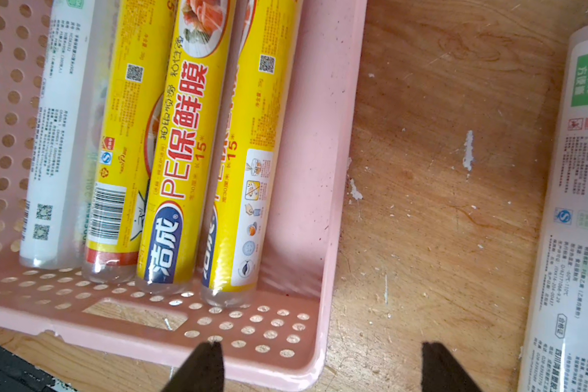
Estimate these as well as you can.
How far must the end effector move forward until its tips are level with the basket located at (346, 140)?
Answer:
Roughly 11.1 cm
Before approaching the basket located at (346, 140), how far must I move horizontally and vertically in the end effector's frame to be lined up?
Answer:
0.8 cm to the right and 2.1 cm up
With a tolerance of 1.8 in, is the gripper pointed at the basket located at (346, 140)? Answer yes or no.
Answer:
Yes
